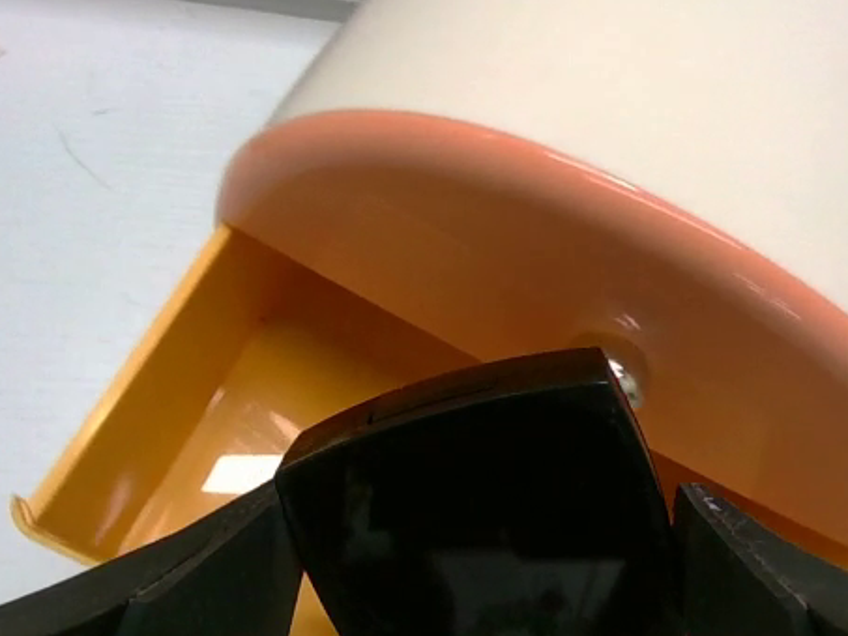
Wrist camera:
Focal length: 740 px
The cream cylinder box @ (682, 128) sits 3.3in from the gripper's fingertips.
